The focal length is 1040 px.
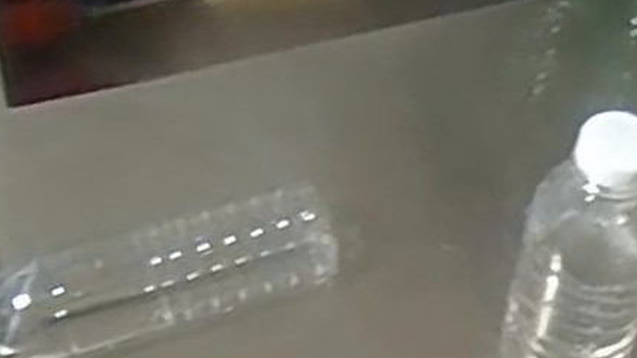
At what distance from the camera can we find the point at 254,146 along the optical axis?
822mm

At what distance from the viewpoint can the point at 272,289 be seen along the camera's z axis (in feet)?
1.946

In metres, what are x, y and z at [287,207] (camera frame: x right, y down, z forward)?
(-0.018, 0.016, 0.606)

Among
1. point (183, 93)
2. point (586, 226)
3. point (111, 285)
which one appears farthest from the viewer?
point (183, 93)

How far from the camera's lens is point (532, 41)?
0.845 m

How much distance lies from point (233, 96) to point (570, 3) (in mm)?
288

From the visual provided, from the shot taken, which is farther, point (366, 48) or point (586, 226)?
point (366, 48)

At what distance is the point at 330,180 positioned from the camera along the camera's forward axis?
86.9 cm

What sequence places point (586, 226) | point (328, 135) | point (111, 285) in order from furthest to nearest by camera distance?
point (328, 135), point (111, 285), point (586, 226)

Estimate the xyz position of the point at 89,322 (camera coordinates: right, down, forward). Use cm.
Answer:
(-13.0, 8.2, 60.5)

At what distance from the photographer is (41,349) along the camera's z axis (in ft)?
1.903

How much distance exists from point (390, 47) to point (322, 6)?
59.0 centimetres

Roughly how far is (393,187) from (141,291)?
342mm

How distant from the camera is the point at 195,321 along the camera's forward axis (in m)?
0.589

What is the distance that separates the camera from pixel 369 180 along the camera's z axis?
0.882 meters

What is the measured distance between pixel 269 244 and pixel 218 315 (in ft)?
0.164

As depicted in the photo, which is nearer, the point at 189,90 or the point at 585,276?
the point at 585,276

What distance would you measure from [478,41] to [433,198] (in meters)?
0.157

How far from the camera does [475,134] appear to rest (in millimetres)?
880

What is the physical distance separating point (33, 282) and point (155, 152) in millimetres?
233

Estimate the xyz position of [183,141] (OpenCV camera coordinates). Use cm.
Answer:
(-10.1, -2.9, 79.1)

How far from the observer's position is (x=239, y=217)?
590mm
